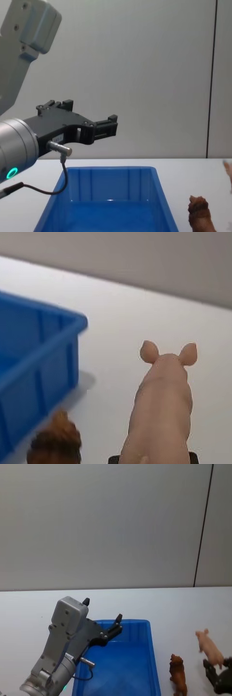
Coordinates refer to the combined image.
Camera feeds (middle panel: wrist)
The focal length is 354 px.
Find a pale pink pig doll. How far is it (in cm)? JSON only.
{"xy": [160, 415], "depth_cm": 16.2}
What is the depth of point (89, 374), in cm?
37.8
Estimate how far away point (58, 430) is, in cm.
21.9
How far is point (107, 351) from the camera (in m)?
0.418
